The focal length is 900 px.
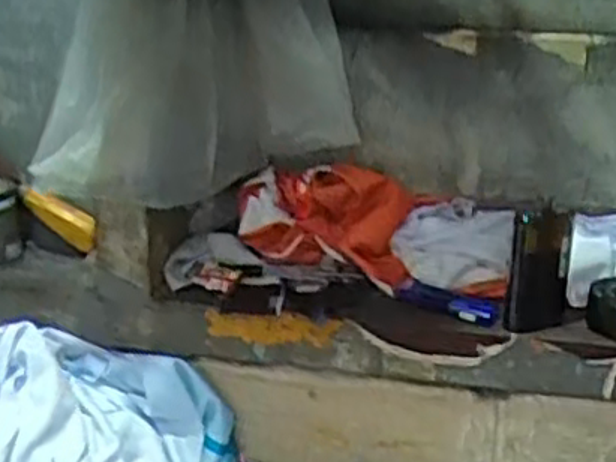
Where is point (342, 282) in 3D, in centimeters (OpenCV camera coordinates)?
(2.7, 4.1, 70.8)

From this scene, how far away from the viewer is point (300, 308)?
66.2 centimetres

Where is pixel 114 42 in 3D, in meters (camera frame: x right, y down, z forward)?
(-0.124, -0.121, 0.577)

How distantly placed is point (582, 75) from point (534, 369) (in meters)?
0.215

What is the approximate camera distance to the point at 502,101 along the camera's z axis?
0.661 meters

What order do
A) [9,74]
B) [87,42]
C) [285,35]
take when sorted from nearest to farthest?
1. [87,42]
2. [285,35]
3. [9,74]

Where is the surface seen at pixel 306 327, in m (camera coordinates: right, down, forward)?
(-0.001, 0.072, 0.669)

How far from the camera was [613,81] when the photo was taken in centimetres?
63.9

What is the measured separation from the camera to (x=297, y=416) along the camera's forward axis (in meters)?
0.710

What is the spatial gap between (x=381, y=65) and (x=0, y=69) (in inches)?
11.80

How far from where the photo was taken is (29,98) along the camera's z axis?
712mm

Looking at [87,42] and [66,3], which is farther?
[66,3]

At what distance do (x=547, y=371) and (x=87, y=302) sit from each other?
351mm

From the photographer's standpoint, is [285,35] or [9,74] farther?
[9,74]

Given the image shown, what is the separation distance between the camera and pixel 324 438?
2.343ft

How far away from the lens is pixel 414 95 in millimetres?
663

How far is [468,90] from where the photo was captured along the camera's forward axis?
656 mm

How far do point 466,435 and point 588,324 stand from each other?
132mm

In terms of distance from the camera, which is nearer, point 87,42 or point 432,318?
point 87,42

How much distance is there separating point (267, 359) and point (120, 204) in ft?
0.528

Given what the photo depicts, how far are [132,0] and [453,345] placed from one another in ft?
1.075

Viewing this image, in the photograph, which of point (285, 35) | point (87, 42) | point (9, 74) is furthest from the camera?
point (9, 74)

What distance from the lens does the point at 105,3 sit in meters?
0.563
